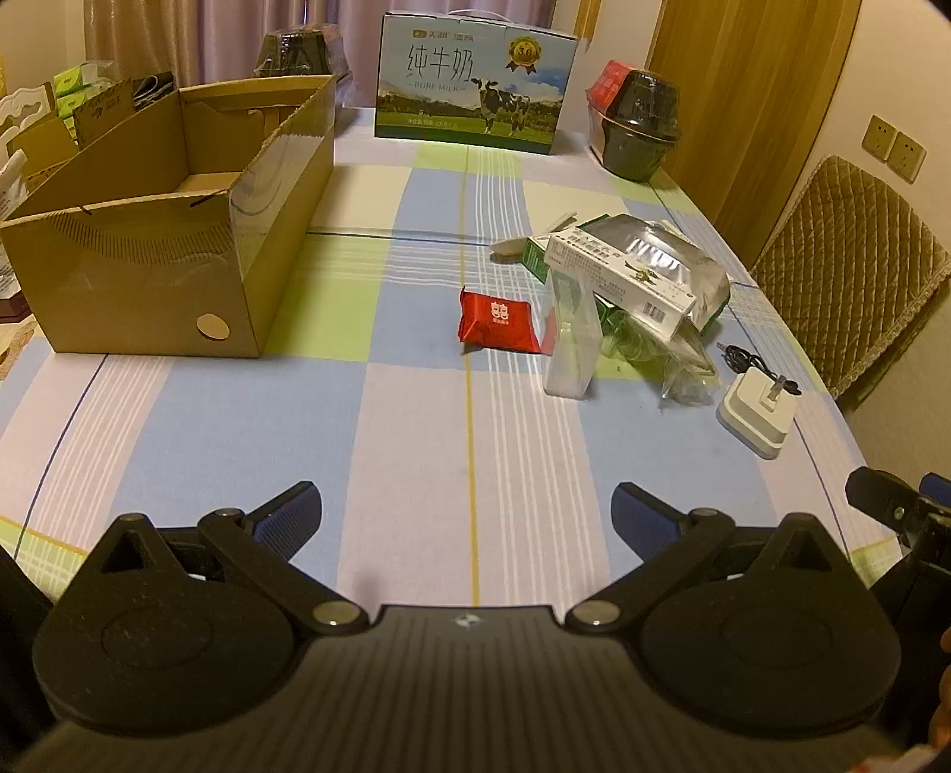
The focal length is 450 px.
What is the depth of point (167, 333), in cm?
25.5
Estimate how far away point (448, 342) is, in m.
0.32
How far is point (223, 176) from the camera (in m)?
0.46
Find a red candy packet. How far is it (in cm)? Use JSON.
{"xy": [497, 323], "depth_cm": 31.4}
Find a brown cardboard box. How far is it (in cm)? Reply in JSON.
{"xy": [163, 239], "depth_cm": 20.2}
